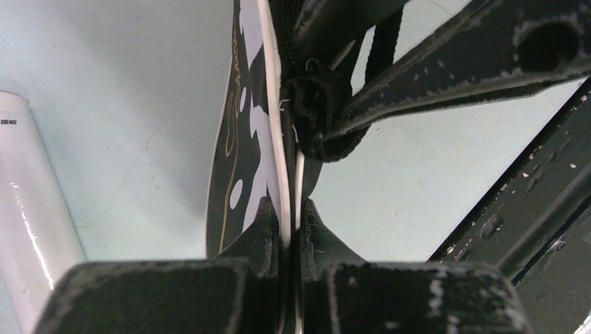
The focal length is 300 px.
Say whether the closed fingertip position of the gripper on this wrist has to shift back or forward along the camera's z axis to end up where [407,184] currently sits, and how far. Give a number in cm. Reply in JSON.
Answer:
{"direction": "forward", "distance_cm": 14.0}

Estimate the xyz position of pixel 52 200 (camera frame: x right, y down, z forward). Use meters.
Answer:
(-0.278, 0.037, 0.336)

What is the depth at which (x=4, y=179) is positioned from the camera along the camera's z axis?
0.312 meters

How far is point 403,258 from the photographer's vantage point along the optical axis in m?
0.288

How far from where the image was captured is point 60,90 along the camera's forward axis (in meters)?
0.367

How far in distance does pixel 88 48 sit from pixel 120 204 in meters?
0.196

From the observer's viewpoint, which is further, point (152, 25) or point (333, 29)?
point (152, 25)

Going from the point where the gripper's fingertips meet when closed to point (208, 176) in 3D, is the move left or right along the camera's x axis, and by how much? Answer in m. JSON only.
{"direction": "left", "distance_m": 0.095}

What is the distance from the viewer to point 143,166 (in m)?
0.342

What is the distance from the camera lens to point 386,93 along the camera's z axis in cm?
8.0

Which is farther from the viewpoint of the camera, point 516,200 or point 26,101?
point 26,101

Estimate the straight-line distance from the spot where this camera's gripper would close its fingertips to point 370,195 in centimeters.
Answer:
16.4

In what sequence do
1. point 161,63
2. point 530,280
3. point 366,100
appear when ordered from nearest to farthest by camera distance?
point 366,100 → point 530,280 → point 161,63

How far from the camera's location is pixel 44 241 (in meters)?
0.314

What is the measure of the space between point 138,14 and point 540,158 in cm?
45.1

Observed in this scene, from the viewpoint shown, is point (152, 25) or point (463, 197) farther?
point (152, 25)

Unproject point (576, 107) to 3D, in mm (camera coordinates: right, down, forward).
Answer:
(248, -54, 265)

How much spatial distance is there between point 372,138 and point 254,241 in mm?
231

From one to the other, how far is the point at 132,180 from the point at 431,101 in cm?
35.3

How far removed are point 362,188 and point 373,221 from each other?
3.5 centimetres

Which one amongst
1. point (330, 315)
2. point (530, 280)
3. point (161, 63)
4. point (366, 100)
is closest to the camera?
point (330, 315)

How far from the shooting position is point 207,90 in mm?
331

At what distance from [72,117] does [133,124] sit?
0.087 meters

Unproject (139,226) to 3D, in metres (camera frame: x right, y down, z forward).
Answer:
(-0.181, 0.067, 0.341)

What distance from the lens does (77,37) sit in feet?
1.202

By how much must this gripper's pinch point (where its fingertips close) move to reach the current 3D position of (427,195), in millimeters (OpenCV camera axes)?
(127, 9, 137)

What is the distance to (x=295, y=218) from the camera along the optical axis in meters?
0.110
